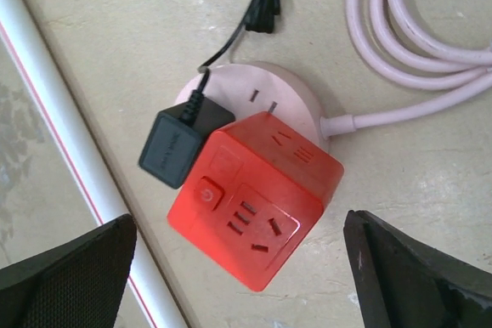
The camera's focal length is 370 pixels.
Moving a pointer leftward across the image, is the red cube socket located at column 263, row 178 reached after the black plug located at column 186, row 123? no
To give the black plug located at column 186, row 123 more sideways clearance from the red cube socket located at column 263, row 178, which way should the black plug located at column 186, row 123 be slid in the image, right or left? left
